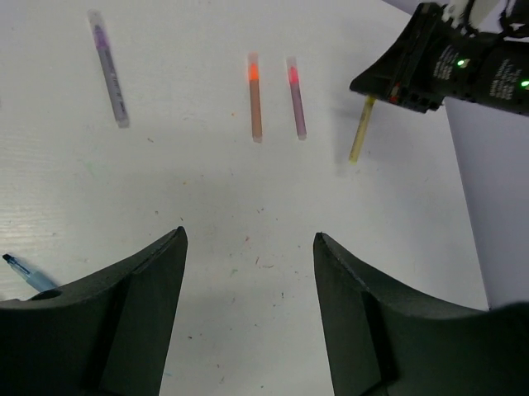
In the pointing direction, the distance still to close between the jaws and the yellow pen at (359, 132) is 287 mm.
Only counting the approach direction, the pink pen at (296, 95) is forward of the fingertip plane by 314 mm.
I need to move sideways to line up with the pink pen at (296, 95), and the move is 47 mm right.
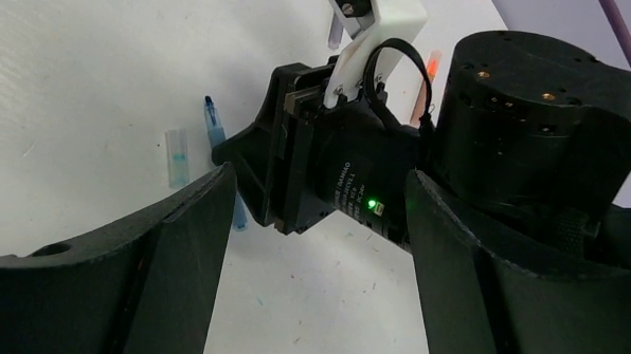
In the pointing direction, the distance still to close between the jaws and the blue pen at (214, 125) is 118 mm.
I need to move sideways to line up with the blue pen at (214, 125), and the move is 88 mm left.
